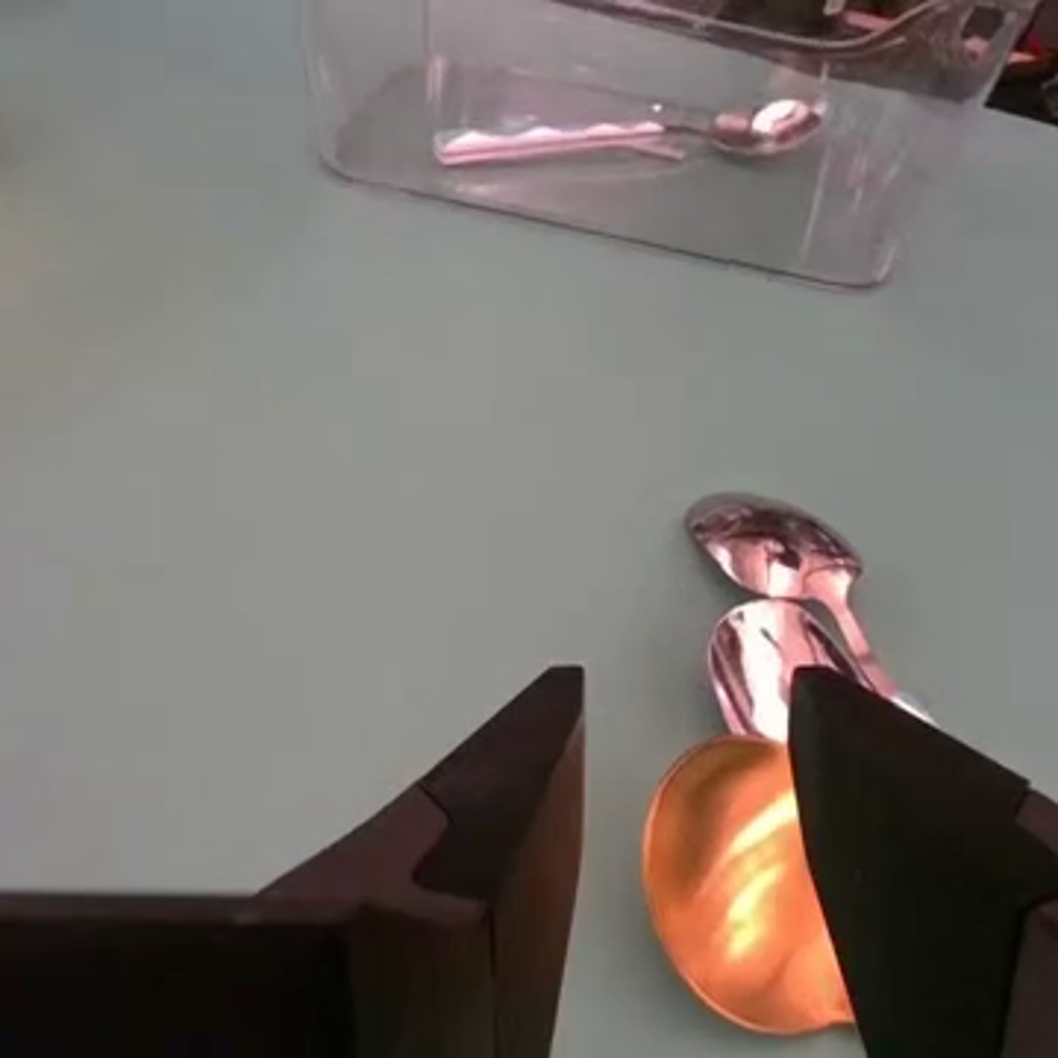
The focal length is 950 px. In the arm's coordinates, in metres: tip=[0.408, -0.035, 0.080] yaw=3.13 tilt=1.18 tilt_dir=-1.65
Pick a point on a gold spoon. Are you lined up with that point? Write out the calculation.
Gold spoon: at (736, 883)
Going straight down, the gripper lands at: (575, 995)
Gap right in the picture ≈ 0.024 m
Gap up in the picture ≈ 0.011 m
Picture right, in the arm's axes = (cos(yaw), sin(yaw)) = (cos(3.13), sin(3.13)) = (-1.000, 0.012)
Picture up, in the arm's axes = (-sin(yaw), cos(yaw)) = (-0.012, -1.000)
Move = gap right × picture right + gap up × picture up = 0.024 × (-1.000, 0.012) + 0.011 × (-0.012, -1.000) = (-0.024, -0.011) m
Goal = tip + move = (0.408, -0.035) + (-0.024, -0.011) = (0.384, -0.046) m
Length of the move = √((-0.024)² + (-0.011)²) = 0.026 m
Lined up (within 0.02 m)? 0.026 ≥ 0.02, so no
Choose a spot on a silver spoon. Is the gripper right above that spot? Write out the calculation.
Silver spoon: at (618, 133)
Going straight down, the gripper lands at: (575, 995)
Gap right in the picture ≈ 0.006 m
Gap up in the picture ≈ 0.313 m
Picture right, in the arm's axes = (cos(yaw), sin(yaw)) = (cos(3.13), sin(3.13)) = (-1.000, 0.012)
Picture up, in the arm's axes = (-sin(yaw), cos(yaw)) = (-0.012, -1.000)
Move = gap right × picture right + gap up × picture up = 0.006 × (-1.000, 0.012) + 0.313 × (-0.012, -1.000) = (-0.010, -0.313) m
Goal = tip + move = (0.408, -0.035) + (-0.010, -0.313) = (0.398, -0.348) m
Length of the move = √((-0.010)² + (-0.313)²) = 0.313 m
Lined up (within 0.02 m)? 0.313 ≥ 0.02, so no
